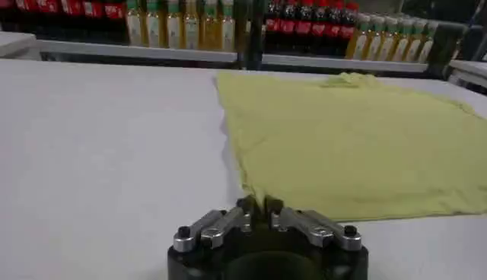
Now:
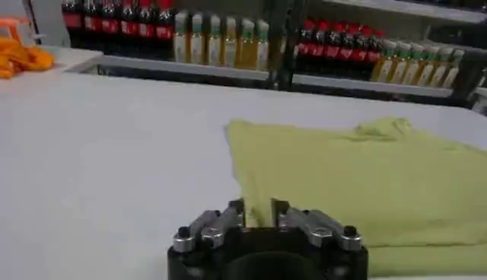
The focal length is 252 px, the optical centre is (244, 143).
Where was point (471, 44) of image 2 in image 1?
[443, 18]
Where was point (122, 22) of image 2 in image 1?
[63, 0]
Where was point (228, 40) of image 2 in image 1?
[189, 19]
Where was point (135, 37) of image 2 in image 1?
[80, 18]
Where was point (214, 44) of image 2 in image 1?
[173, 24]
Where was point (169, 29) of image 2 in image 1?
[119, 7]
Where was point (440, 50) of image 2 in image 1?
[415, 23]
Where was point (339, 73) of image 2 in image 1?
[312, 51]
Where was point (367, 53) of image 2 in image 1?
[341, 28]
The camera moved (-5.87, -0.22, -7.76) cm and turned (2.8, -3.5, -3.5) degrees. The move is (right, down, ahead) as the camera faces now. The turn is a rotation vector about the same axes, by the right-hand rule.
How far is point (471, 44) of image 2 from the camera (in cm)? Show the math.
In image 1: (443, 18)
Lens distortion: small
Corrected for the turn = (443, 18) rotated by (-2.8, 3.5, 3.5) degrees = (472, 40)
Disparity in y = 40 - 44 = -4 px, too small to triangulate
Depth ~ 125.9 cm
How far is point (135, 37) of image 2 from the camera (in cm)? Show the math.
In image 1: (80, 18)
Lens distortion: small
Corrected for the turn = (80, 18) rotated by (-2.8, 3.5, 3.5) degrees = (111, 28)
Disparity in x = 111 - 135 = -24 px
Pixels from centre = 111 - 244 = -133 px
Depth = (focal length * move right - pixels from centre * move ahead) / disparity = (252 * (-5.87) - (-133) * (-7.76)) / (-24) = (-1479.24 - 1032.08) / (-24) = -2511.32 / (-24) = 104.6 cm
